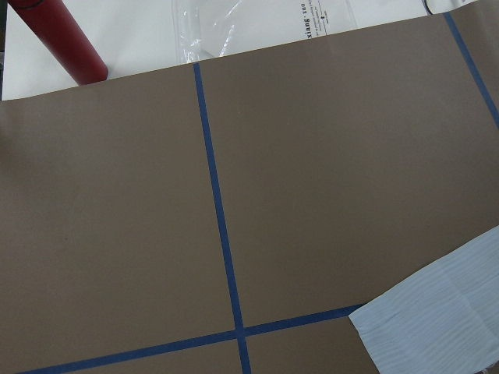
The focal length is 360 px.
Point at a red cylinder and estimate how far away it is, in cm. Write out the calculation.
Location: (58, 39)
Edges: (47, 48), (77, 22)
Size in pixels = sqrt((77 - 47)^2 + (48 - 22)^2) = 40 px
Actual size: about 6.2 cm
Depth = focal length * actual size / size in pixels = 360 * 6.2 / 40 = 55.8 cm
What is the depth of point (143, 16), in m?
0.743
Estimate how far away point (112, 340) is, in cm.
44.1
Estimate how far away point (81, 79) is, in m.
0.655
